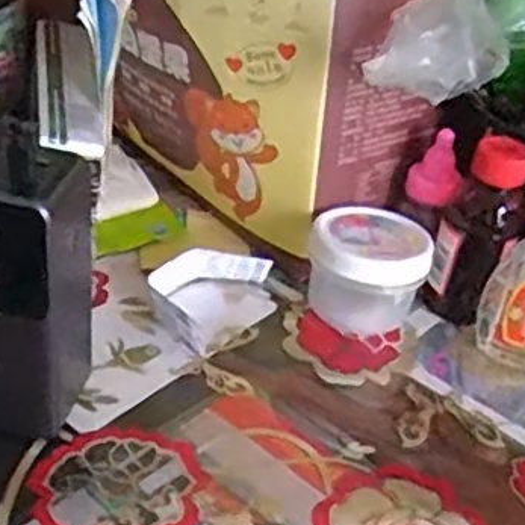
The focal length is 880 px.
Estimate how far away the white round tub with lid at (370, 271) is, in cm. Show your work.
Edges: (366, 206), (366, 337)
True size ≈ 7.4 cm
Apparent size = 337 - 206 = 131 px
Depth = focal length × true size / apparent size = 880 × 7.4 / 131 = 49.7 cm
